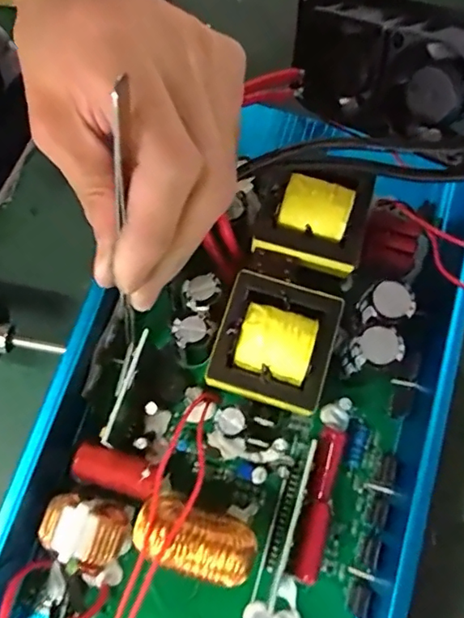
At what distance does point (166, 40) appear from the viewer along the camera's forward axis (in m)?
0.16

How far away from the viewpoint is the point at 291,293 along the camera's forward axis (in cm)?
21.0

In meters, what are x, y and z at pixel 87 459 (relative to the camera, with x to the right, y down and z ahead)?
(-0.054, 0.056, 0.195)

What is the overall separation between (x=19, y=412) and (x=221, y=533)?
0.12 meters

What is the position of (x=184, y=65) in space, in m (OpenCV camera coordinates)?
(-0.015, -0.076, 0.165)

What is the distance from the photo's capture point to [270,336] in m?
0.20

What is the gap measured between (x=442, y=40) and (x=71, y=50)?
12.3 cm

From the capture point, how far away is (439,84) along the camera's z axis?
0.19 m

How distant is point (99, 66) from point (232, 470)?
0.16 m

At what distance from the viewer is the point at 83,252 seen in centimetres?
26.2

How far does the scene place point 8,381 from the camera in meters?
0.24

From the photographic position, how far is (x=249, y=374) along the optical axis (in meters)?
0.20

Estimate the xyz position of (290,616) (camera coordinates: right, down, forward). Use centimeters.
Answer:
(2.2, 11.6, 19.8)

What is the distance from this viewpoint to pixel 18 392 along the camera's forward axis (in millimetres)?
242

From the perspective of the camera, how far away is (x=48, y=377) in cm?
24.4
